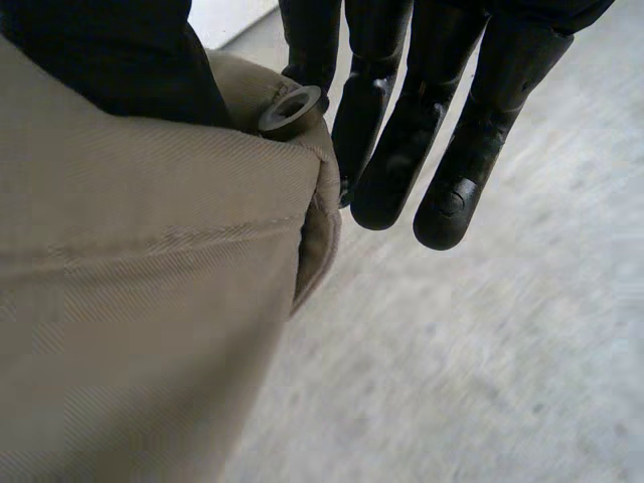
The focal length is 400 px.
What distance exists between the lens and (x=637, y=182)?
687 millimetres

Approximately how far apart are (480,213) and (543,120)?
0.811 ft

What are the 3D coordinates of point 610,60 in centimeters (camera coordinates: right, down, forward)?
(59.5, -36.1, 80.0)

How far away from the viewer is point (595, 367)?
579 millimetres

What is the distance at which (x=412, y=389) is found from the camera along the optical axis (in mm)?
594

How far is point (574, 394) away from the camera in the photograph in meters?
0.567

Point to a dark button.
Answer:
[290,110]

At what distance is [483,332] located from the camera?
2.023 ft

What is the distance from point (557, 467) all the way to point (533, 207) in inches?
15.79

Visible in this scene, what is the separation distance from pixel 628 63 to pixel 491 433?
2.530ft

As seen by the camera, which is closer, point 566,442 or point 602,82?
point 566,442

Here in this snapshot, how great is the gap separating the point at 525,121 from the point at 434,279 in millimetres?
377

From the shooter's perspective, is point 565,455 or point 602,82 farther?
point 602,82

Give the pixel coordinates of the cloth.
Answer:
[132, 303]

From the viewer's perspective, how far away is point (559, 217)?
67.8 centimetres

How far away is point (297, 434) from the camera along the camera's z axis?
0.586m

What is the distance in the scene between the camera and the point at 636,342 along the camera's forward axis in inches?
23.10

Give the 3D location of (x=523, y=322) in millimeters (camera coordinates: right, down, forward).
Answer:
(321, 132, 616)
